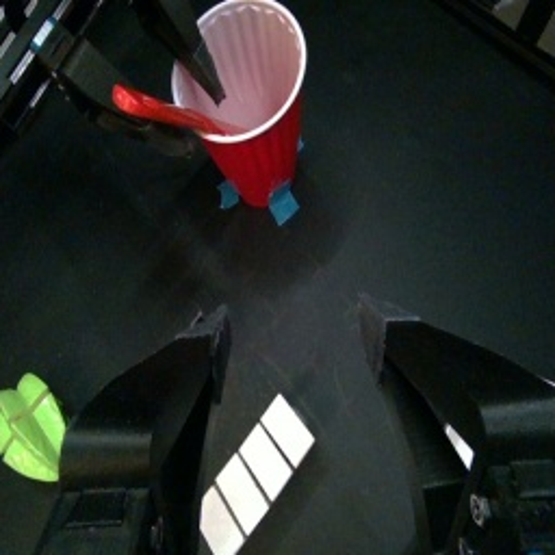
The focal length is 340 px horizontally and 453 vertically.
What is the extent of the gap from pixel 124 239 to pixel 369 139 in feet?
0.84

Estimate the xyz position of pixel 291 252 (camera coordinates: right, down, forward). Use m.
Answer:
(0.011, -0.016, 0.314)

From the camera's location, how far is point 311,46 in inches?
15.17

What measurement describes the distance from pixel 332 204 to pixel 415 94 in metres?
0.13

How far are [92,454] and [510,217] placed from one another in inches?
13.20

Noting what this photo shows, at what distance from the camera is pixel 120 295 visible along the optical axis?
1.066ft

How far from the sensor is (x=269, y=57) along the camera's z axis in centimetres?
28.2

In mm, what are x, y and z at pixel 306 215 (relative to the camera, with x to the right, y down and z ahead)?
(26, -43, 322)

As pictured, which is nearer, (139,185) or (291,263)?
(291,263)

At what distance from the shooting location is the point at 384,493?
24.7 centimetres

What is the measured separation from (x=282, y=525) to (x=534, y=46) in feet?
1.31

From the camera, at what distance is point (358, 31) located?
1.254 feet

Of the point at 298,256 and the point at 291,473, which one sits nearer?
the point at 291,473

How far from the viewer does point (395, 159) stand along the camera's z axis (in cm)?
32.7

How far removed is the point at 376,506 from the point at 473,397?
7.96 inches

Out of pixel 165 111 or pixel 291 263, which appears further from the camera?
pixel 291 263

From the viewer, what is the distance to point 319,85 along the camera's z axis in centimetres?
36.7

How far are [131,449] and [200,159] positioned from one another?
31.8 cm

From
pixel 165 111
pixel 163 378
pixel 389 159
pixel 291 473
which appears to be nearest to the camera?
pixel 163 378

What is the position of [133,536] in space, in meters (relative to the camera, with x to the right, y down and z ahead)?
(-0.028, 0.037, 0.064)

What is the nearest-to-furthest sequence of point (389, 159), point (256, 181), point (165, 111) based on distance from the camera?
1. point (165, 111)
2. point (256, 181)
3. point (389, 159)

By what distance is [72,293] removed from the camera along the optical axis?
0.33 meters

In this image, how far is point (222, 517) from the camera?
0.775 feet
